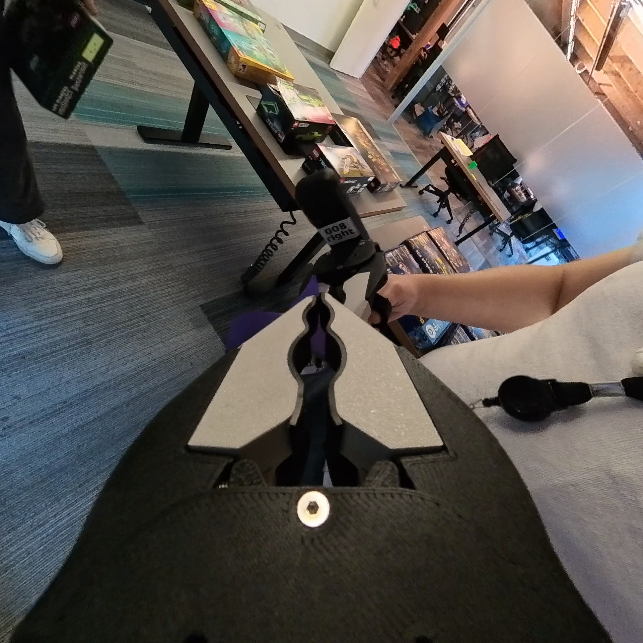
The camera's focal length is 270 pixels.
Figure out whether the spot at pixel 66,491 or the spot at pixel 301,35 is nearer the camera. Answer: spot at pixel 66,491
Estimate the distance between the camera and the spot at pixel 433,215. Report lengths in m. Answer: 3.80
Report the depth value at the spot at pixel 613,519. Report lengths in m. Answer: 0.16
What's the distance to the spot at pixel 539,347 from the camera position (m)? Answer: 0.25
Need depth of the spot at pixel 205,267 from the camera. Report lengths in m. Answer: 1.35
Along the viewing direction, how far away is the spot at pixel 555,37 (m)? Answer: 3.32
